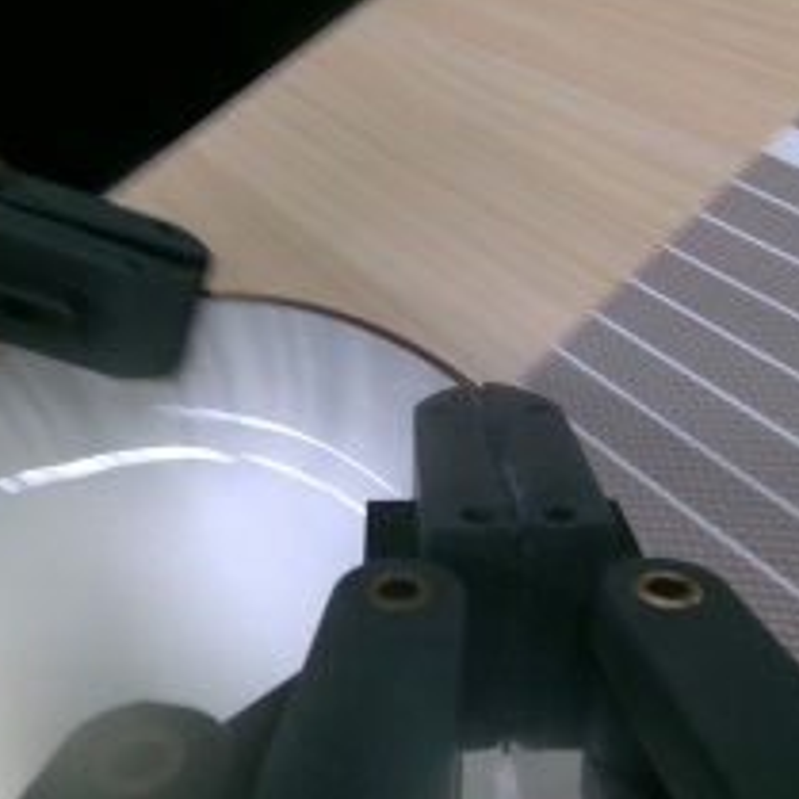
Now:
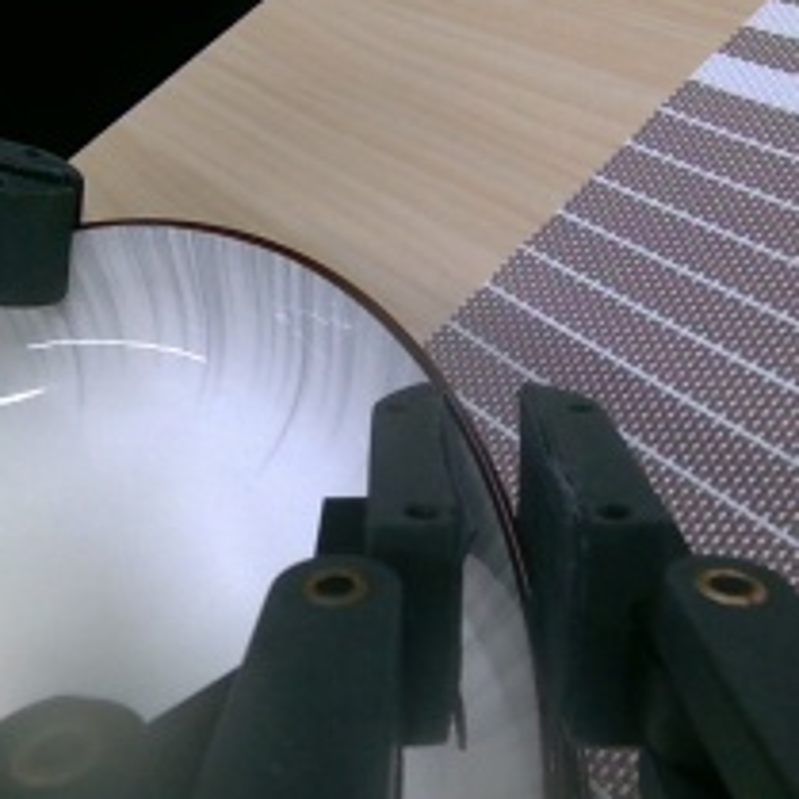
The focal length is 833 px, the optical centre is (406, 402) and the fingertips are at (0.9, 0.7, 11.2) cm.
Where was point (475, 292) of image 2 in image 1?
[543, 353]
